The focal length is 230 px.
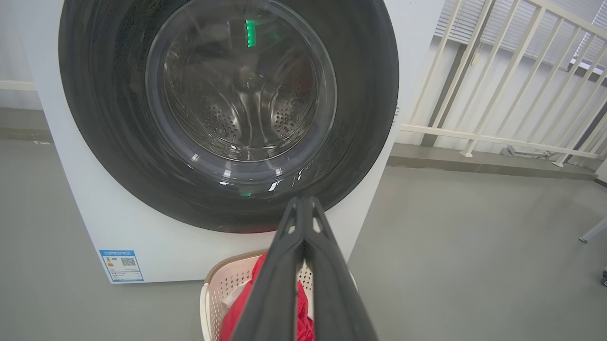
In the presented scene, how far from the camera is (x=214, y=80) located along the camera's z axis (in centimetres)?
38.9

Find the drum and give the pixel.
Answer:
(246, 108)

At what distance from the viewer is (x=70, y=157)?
0.36 m

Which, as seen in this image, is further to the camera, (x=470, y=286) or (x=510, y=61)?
(x=510, y=61)

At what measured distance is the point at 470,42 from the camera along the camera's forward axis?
49.83 inches

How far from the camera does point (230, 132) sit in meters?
0.44

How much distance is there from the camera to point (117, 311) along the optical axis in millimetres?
466

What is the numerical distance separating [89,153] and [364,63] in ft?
1.54

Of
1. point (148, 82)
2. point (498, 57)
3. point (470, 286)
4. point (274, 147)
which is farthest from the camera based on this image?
point (498, 57)

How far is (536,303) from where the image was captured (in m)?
0.80

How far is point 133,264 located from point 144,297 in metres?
0.08

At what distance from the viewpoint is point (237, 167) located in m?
0.47

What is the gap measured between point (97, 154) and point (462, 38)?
170.5 cm

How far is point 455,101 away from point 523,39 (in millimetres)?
485

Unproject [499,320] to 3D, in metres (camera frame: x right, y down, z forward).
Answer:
(0.624, 0.444, 0.700)

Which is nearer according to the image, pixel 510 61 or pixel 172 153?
pixel 172 153

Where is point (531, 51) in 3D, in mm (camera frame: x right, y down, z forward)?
(1386, -798, 1315)

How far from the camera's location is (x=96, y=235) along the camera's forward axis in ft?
1.47
